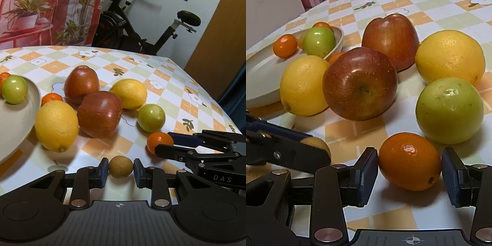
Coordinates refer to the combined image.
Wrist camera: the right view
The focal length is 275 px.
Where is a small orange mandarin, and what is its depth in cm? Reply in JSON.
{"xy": [410, 161], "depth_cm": 13.4}
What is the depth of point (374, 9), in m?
0.513
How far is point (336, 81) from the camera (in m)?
0.212
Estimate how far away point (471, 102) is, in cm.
17.6
